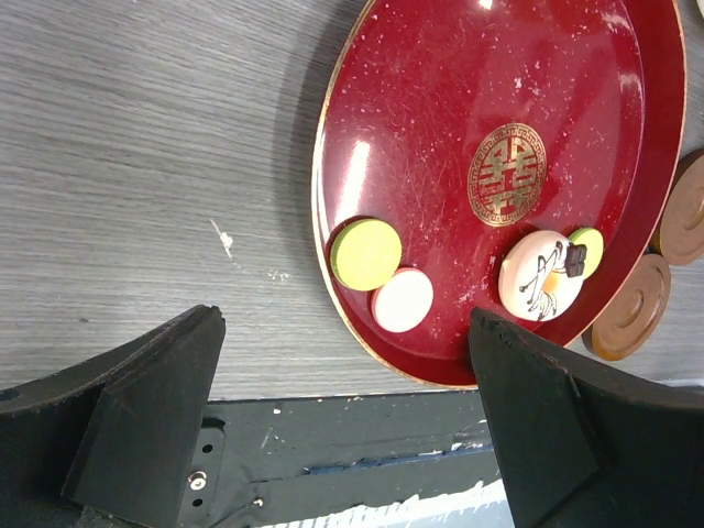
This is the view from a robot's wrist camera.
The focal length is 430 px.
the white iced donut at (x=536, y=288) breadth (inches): 1.8
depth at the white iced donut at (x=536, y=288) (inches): 11.8
